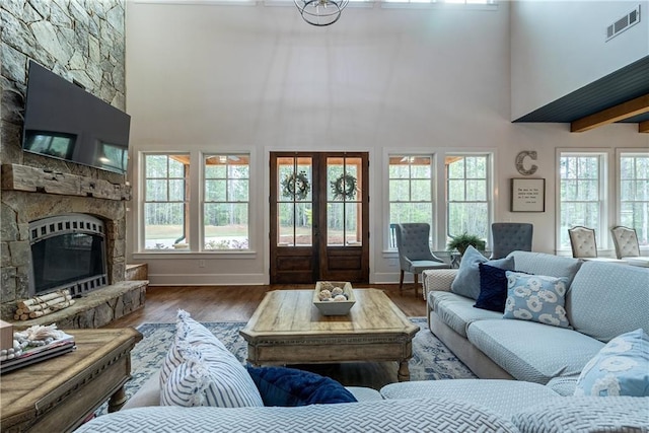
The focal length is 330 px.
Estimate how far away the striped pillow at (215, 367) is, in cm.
81.4
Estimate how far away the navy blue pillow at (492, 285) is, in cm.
265.8
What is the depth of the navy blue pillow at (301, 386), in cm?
94.0
